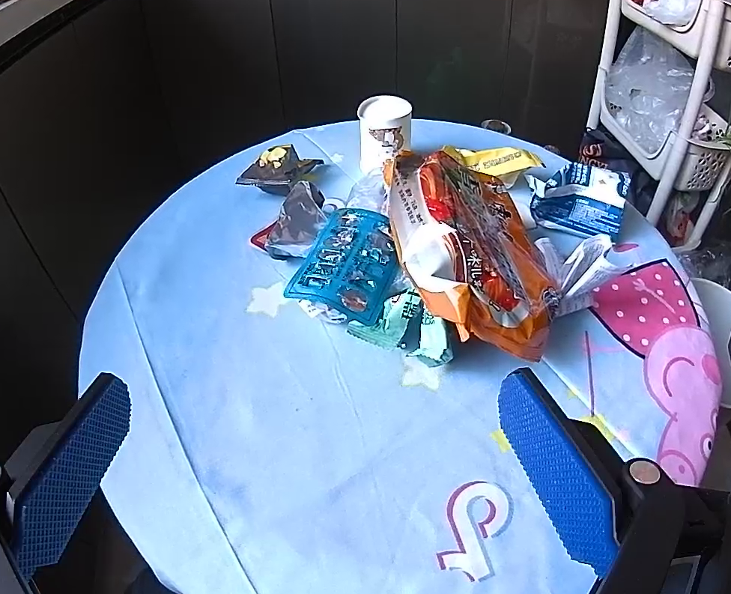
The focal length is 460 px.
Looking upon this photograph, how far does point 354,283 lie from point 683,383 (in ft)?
0.916

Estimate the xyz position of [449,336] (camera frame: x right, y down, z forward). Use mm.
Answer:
(53, 26, 291)

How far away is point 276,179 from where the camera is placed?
435mm

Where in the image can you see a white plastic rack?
[698,27]

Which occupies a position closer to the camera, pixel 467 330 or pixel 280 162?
pixel 467 330

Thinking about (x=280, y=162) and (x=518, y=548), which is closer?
(x=518, y=548)

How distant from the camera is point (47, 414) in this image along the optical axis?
1.851ft

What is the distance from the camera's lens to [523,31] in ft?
3.318

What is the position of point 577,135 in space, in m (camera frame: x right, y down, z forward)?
(0.678, -0.485, 1.268)

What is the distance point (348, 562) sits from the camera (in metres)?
0.237

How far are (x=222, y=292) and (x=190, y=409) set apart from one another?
11.1cm

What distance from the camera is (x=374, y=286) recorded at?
1.044 ft

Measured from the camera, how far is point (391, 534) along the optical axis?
25.0 centimetres

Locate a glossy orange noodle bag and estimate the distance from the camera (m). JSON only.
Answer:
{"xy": [473, 252], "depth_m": 0.275}

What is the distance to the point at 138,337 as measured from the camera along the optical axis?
339mm

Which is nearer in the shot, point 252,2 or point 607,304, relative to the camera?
point 607,304

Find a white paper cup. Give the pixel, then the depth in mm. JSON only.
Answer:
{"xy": [385, 132], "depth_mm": 413}

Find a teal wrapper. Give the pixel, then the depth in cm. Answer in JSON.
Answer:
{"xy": [338, 267], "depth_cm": 32.0}

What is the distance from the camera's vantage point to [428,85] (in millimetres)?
1117

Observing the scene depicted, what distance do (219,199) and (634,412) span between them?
434mm

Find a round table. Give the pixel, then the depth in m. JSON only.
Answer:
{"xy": [256, 461], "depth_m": 0.279}

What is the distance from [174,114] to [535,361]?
114.2 cm
